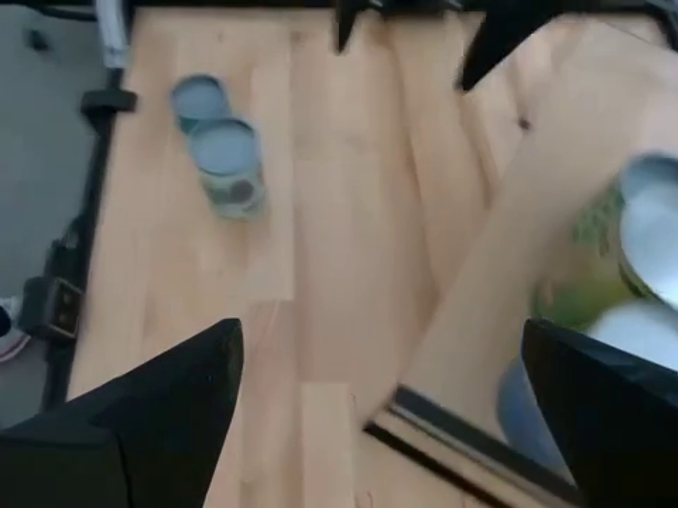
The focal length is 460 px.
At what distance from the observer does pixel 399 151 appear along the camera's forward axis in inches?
20.67

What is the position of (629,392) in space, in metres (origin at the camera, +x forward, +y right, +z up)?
(0.072, 0.046, -0.022)

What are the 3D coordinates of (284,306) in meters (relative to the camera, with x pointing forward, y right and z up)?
(0.439, -0.051, -0.050)

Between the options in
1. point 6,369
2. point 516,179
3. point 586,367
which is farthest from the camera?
point 6,369

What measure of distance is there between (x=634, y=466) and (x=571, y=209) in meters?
0.29

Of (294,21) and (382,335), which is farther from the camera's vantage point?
(294,21)

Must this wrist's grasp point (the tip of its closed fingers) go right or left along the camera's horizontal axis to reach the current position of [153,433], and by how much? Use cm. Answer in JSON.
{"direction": "left", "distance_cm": 4.0}

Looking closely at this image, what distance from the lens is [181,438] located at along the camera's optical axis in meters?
0.08

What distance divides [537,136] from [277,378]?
29.8 centimetres

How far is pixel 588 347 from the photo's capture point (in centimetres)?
8.6

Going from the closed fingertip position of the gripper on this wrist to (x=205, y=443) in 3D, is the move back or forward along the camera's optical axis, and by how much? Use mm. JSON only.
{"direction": "back", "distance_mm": 24}

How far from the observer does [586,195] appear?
338 millimetres

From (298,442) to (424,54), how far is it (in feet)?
1.60

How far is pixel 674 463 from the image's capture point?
6.3cm

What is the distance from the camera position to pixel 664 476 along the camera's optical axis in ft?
0.21

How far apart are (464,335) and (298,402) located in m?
0.18

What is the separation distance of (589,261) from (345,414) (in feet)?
0.82

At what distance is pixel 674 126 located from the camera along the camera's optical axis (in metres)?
0.37

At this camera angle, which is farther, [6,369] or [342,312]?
[6,369]

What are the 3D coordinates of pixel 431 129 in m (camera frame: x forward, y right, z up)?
(0.541, 0.109, 0.147)

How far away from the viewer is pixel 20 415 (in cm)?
113.2

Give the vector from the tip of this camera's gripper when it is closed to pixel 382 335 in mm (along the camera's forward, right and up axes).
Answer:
(324, 28, -57)

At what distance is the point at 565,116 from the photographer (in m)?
0.37

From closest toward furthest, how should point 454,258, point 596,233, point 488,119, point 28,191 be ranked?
1. point 596,233
2. point 454,258
3. point 488,119
4. point 28,191

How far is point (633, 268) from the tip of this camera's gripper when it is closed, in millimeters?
151

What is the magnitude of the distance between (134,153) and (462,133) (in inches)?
14.64

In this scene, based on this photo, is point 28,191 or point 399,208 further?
point 28,191
